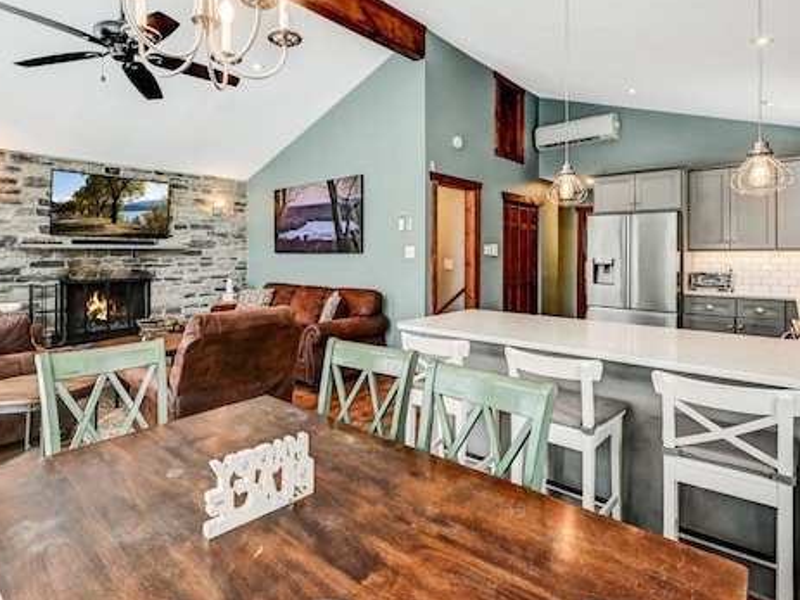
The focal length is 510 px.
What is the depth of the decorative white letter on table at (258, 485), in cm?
117.7
